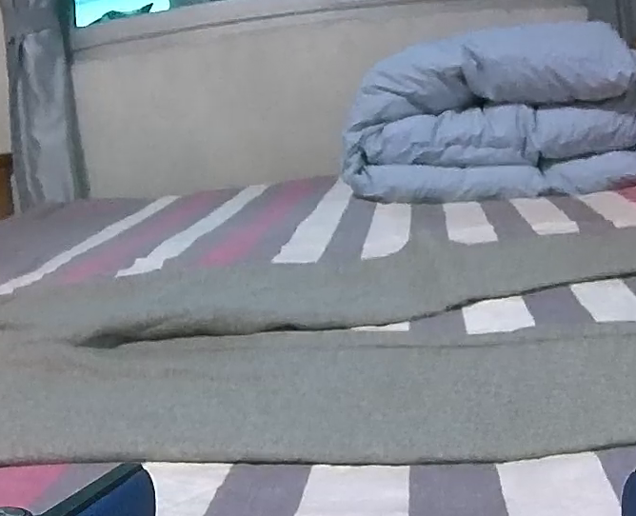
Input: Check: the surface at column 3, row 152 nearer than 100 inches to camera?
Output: yes
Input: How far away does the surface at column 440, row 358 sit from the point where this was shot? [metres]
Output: around 0.483 metres
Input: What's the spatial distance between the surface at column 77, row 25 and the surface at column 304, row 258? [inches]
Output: around 59.8 inches
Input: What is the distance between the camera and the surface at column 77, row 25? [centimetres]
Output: around 193.5 centimetres
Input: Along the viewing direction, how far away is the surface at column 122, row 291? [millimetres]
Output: around 731 millimetres
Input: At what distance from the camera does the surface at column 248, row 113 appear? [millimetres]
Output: around 1898 millimetres
